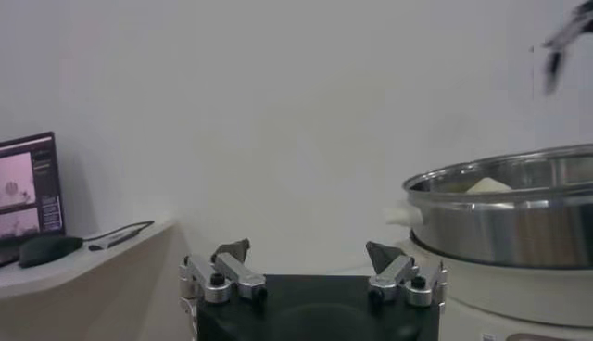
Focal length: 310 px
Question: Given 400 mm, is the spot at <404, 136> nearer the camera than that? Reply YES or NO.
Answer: NO

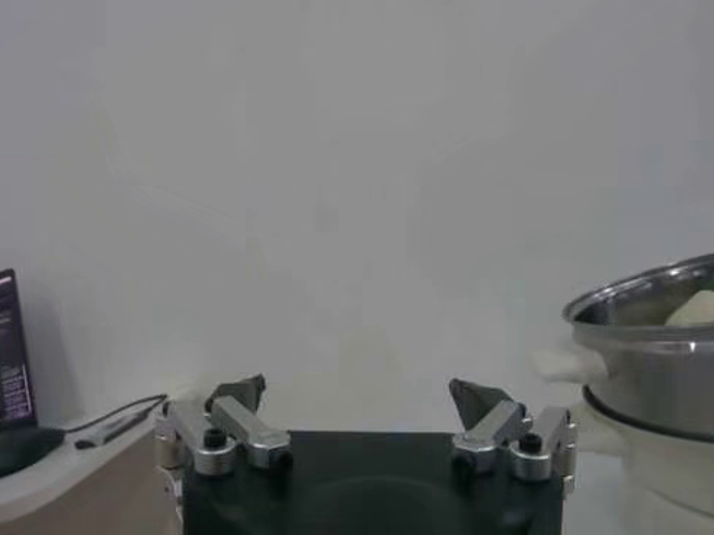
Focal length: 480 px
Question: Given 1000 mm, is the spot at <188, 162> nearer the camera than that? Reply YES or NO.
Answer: YES

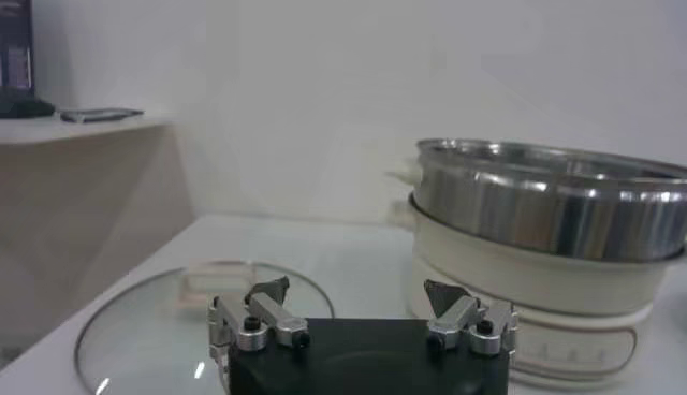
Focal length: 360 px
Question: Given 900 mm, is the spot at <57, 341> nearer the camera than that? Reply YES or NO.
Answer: YES

